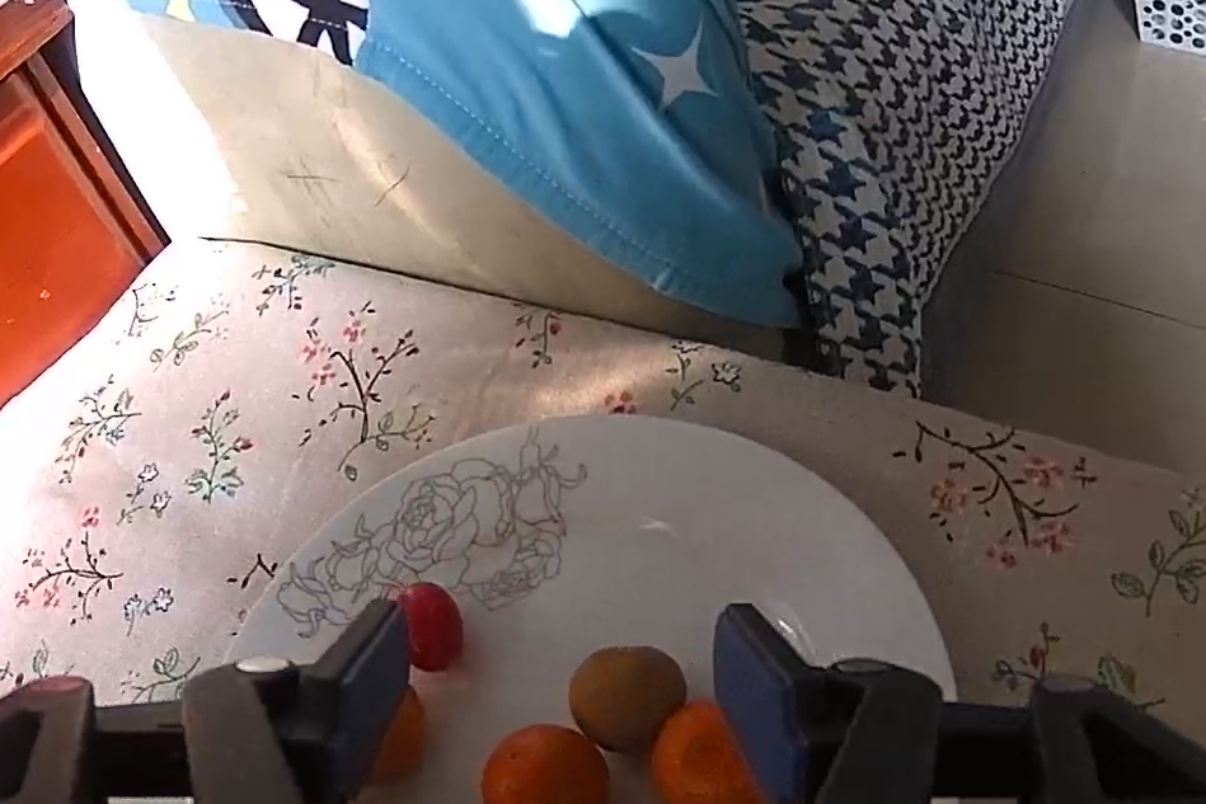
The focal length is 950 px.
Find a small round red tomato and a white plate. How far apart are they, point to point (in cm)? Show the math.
Small round red tomato: at (431, 615), depth ≈ 25.2 cm
White plate: at (572, 535), depth ≈ 27.1 cm
Offset in the image plane ≈ 4.3 cm
Depth offset = 27.1 - 25.2 = 1.9 cm
Straight-line distance = √(offset in the image plane² + depth offset²) = √(4.3² + 1.9²) = 4.7 cm
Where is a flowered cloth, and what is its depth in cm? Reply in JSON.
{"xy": [127, 507], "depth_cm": 34.6}
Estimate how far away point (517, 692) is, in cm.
24.7
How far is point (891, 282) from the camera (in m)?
0.37
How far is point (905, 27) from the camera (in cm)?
41.7
